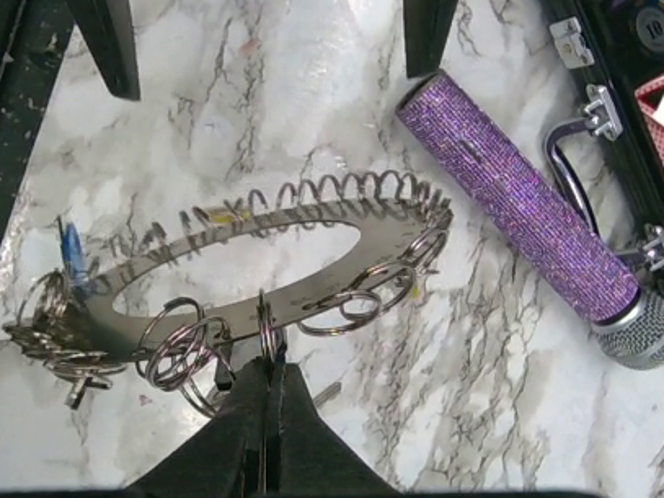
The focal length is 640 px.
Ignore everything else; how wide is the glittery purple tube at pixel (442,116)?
1.4 inches
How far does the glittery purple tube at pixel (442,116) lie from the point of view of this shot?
13.9 inches
